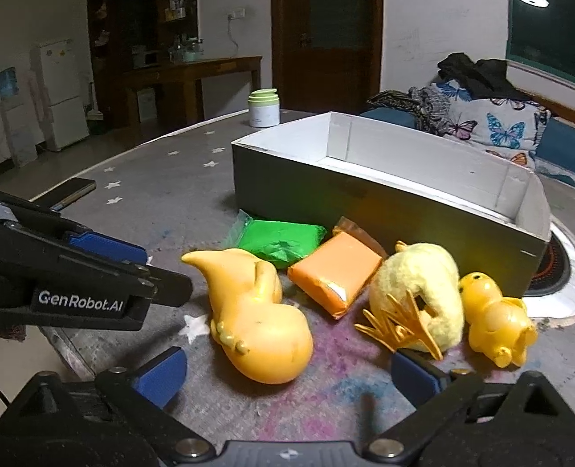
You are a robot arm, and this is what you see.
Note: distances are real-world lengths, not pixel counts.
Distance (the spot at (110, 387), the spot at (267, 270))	118 mm
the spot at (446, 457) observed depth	45 mm
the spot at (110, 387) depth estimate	71 mm
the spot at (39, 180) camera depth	2546 mm
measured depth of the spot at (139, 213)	346 mm
